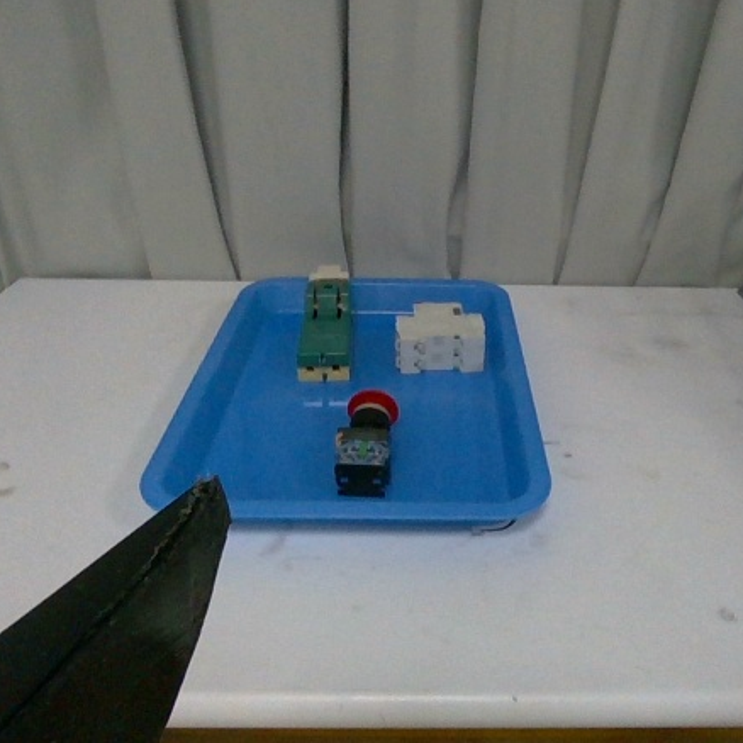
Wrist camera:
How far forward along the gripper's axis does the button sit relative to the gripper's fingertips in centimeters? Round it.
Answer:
29 centimeters.
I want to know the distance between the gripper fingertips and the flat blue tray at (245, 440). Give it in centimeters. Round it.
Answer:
44 centimeters.
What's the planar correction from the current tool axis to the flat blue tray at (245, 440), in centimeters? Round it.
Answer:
15 centimeters left; 25 centimeters down.
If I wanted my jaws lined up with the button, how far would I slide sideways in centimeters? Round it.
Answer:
5 centimeters left.
